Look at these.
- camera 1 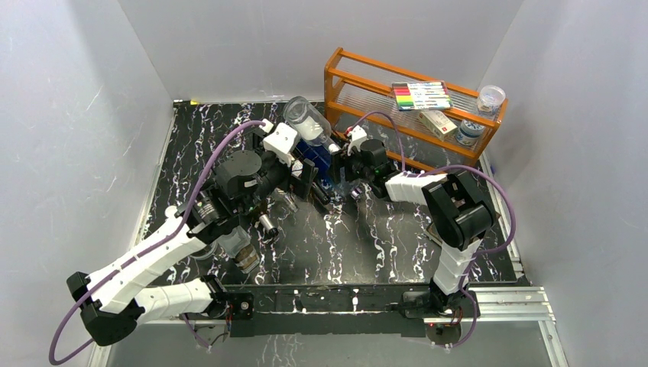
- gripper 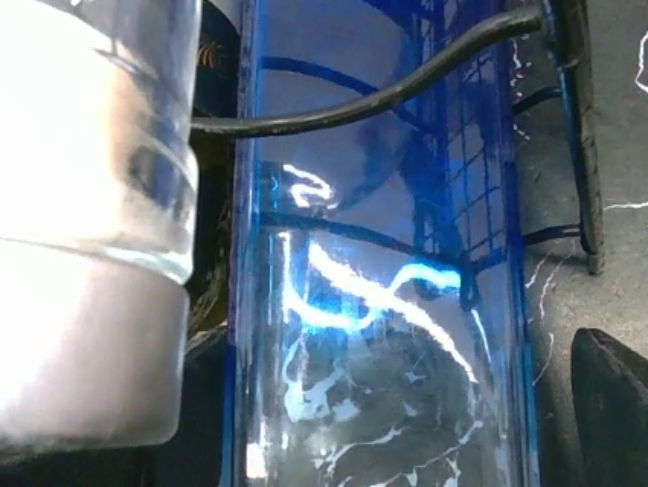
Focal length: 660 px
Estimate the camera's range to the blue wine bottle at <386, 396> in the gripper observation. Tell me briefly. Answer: About 144 mm from the camera.
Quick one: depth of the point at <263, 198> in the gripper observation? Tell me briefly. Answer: It's 148 mm away.
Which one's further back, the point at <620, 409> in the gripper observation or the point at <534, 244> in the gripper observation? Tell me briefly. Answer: That would be the point at <534, 244> in the gripper observation.
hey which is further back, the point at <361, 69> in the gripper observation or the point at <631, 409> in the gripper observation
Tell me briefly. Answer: Farther: the point at <361, 69> in the gripper observation
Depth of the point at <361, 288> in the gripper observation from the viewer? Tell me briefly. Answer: Depth: 148 mm.
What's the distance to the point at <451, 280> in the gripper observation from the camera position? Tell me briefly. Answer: Around 152 mm.
